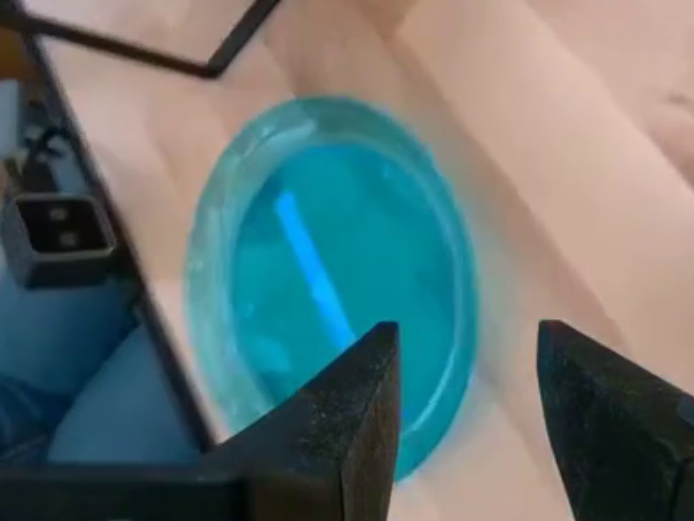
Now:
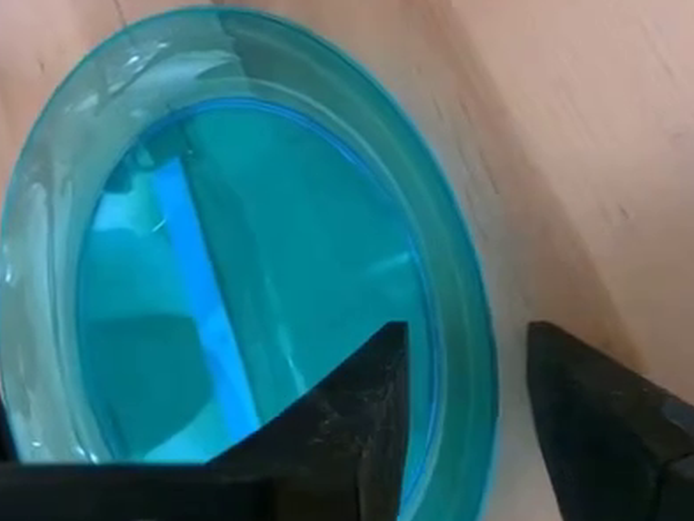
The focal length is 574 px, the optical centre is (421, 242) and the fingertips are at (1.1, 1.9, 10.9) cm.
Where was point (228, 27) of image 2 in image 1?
[308, 111]
